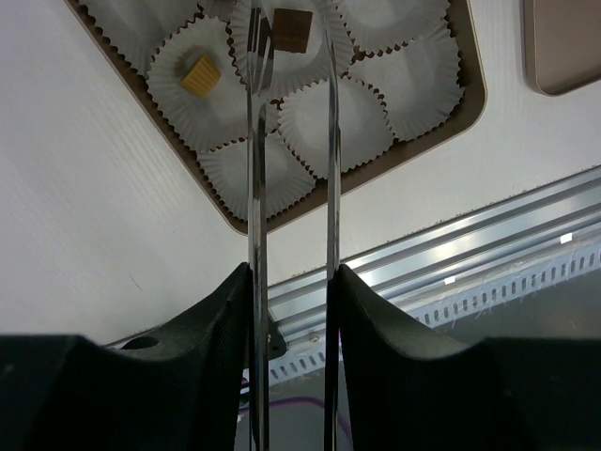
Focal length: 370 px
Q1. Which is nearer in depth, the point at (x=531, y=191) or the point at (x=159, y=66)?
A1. Looking at the point at (x=531, y=191) and the point at (x=159, y=66), the camera sits closer to the point at (x=159, y=66).

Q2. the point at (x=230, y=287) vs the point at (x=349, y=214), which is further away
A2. Given the point at (x=230, y=287) and the point at (x=349, y=214), the farther one from the lens is the point at (x=349, y=214).

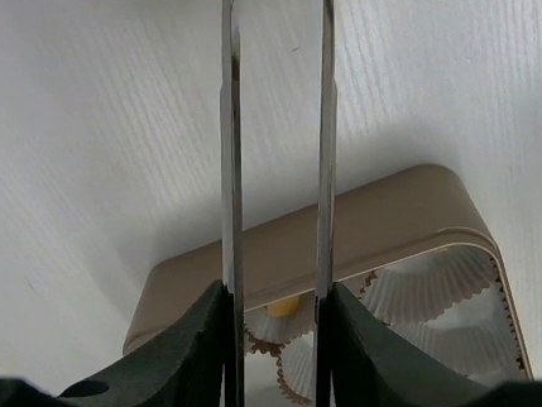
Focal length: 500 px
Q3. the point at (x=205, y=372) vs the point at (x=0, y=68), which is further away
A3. Given the point at (x=205, y=372) and the point at (x=0, y=68), the farther one from the lens is the point at (x=0, y=68).

